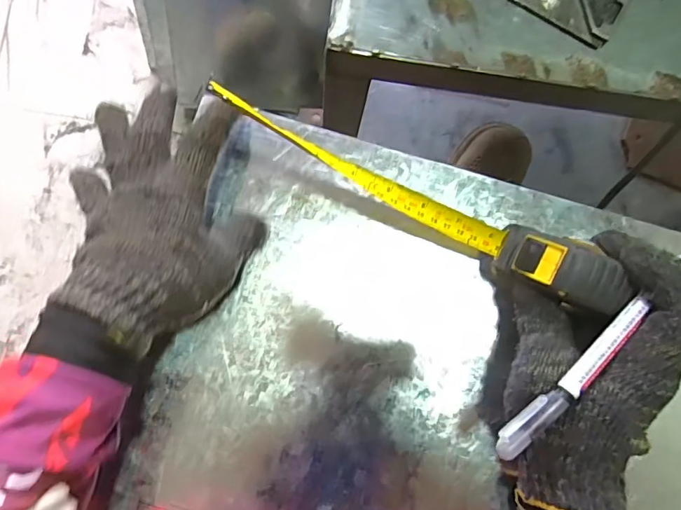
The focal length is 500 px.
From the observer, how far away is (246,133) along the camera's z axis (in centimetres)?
37.2

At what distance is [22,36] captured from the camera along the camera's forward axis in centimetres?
90.8

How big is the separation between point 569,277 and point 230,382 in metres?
0.231

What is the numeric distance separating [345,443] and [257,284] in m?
0.126

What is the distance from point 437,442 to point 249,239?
0.188m

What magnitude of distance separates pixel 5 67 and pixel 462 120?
81.9 cm

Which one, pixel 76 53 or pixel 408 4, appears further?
pixel 76 53

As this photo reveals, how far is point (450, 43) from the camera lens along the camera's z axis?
37.9 centimetres

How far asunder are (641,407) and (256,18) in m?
0.816

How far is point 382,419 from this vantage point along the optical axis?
1.128ft

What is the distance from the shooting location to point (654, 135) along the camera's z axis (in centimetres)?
76.9

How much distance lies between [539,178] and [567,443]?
63.4 cm

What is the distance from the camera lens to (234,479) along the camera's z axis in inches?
13.36

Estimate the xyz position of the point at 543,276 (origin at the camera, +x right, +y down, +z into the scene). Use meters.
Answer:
(0.117, 0.012, 0.287)

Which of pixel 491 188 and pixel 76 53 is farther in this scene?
pixel 76 53

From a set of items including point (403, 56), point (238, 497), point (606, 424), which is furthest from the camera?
point (403, 56)

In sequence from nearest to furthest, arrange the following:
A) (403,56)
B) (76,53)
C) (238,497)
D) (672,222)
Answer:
(238,497)
(403,56)
(672,222)
(76,53)

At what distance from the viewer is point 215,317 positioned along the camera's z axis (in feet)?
1.168

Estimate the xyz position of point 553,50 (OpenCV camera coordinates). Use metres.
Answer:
(0.162, -0.156, 0.380)

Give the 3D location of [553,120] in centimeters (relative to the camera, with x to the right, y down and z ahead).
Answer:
(33.0, -20.8, 77.3)

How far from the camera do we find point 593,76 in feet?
1.253

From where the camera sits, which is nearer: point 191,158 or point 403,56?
point 191,158

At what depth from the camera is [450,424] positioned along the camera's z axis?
34.2 centimetres
